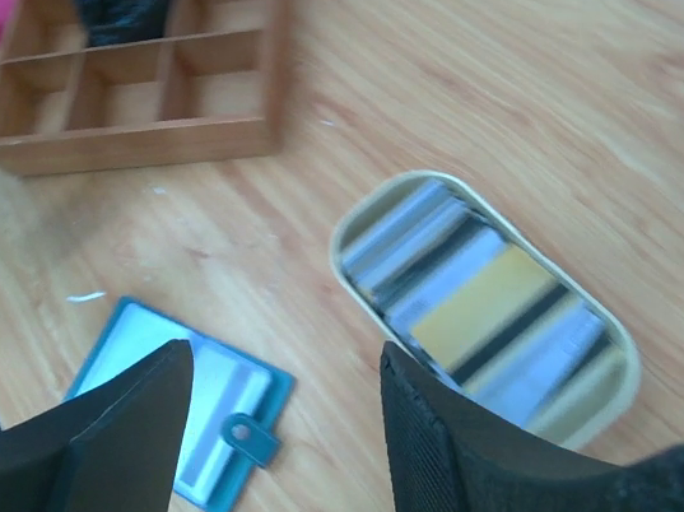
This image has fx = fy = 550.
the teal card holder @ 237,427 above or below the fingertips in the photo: below
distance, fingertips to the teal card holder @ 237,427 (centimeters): 21
